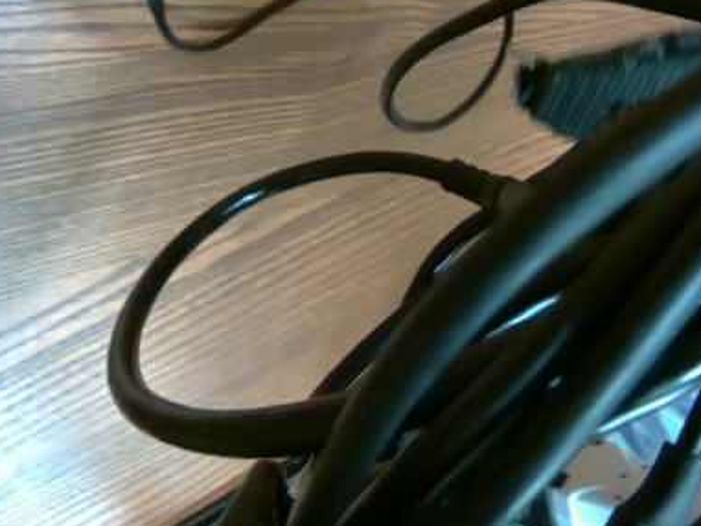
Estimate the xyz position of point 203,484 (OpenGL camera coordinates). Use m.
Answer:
(-0.106, -0.160, -0.423)

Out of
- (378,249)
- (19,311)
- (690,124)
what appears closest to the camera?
(690,124)

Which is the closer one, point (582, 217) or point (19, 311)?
point (582, 217)

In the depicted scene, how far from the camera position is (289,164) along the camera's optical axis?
386 mm

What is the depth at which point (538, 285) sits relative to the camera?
0.075 meters

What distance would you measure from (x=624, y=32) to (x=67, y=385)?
58.6 centimetres

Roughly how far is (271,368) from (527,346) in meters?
0.375

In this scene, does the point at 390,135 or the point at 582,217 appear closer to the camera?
the point at 582,217

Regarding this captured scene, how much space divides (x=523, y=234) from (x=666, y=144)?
19 millimetres

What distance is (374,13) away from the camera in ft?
1.288

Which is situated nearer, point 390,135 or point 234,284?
point 234,284

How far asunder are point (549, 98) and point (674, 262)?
0.074m

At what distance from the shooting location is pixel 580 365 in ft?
0.231

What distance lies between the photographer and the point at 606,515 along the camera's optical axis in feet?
1.222

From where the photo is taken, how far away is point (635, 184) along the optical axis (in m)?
0.070

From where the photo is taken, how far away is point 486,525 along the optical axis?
0.226ft

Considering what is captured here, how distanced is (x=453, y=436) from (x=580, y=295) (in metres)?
0.023

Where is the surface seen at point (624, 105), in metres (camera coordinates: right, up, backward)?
(0.059, 0.034, -0.132)

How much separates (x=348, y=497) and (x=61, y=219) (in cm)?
27.6

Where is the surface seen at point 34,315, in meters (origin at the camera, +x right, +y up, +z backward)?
(-0.167, -0.028, -0.308)

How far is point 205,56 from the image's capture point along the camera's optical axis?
32.7cm

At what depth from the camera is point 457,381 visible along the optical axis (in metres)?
0.075

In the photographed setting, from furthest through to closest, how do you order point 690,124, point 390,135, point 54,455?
point 390,135 > point 54,455 > point 690,124
